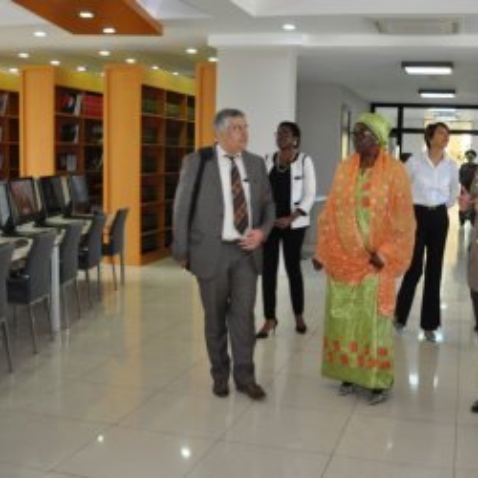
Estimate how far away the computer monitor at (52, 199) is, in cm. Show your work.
Edges: (49, 176), (56, 216)
Real size ≈ 38.5 cm
Apparent size = √((56 − 49)² + (216 − 176)²) = 41 px
Focal length ≈ 740 px
Depth = focal length × real size / apparent size = 740 × 38.5 / 41 = 694.9 cm
